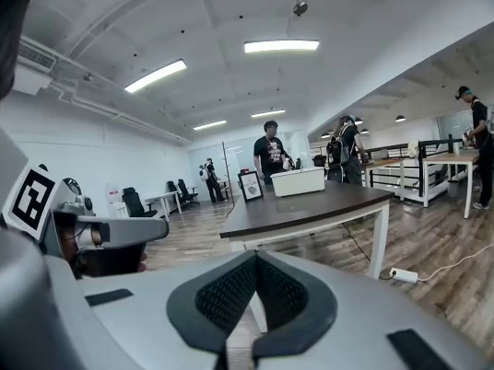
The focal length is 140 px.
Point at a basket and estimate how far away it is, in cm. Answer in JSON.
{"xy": [297, 180], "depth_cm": 87.4}
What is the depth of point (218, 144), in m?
5.67
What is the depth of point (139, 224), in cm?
13.2
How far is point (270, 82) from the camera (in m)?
3.83
